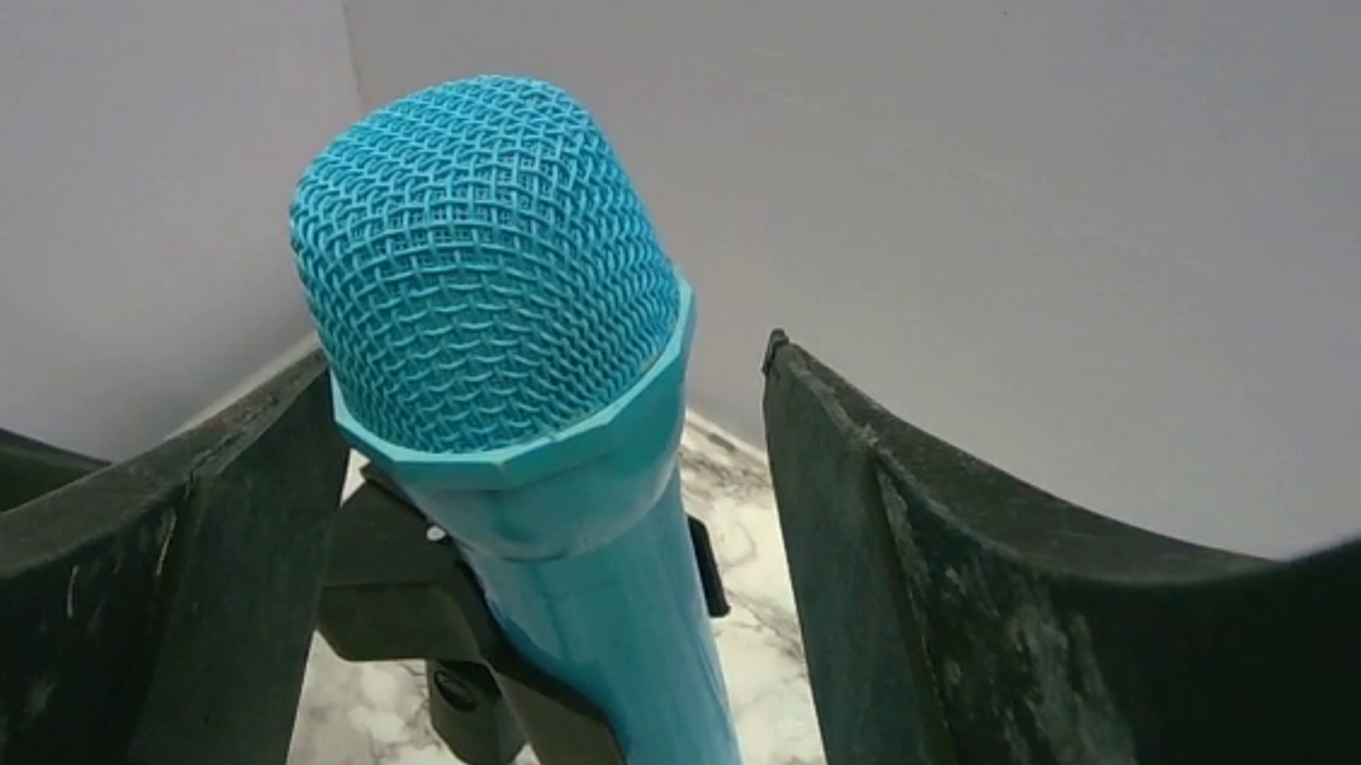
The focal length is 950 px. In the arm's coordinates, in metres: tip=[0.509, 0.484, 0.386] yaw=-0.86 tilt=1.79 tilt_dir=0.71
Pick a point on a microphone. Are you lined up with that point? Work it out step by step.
Microphone: pixel (505, 312)
Going straight down, the gripper lands at: (556, 369)
Offset right in the picture ≈ -0.004 m
Offset up in the picture ≈ -0.028 m, ignoring height (the point only appears above the landing spot because of the viewpoint)
Picture right, in the arm's axes = (cos(yaw), sin(yaw)) = (cos(-0.86), sin(-0.86)) = (0.652, -0.758)
Picture up, in the arm's axes = (-sin(yaw), cos(yaw)) = (0.758, 0.652)
Move = offset right × picture right + offset up × picture up = -0.004 × (0.652, -0.758) + (-0.028) × (0.758, 0.652) = (-0.024, -0.015) m
Target = tip + move = (0.509, 0.484) + (-0.024, -0.015) = (0.485, 0.469) m
Length of the move = √((-0.024)² + (-0.015)²) = 0.028 m
Lined up (within 0.02 m)? 0.028 ≥ 0.02, so no
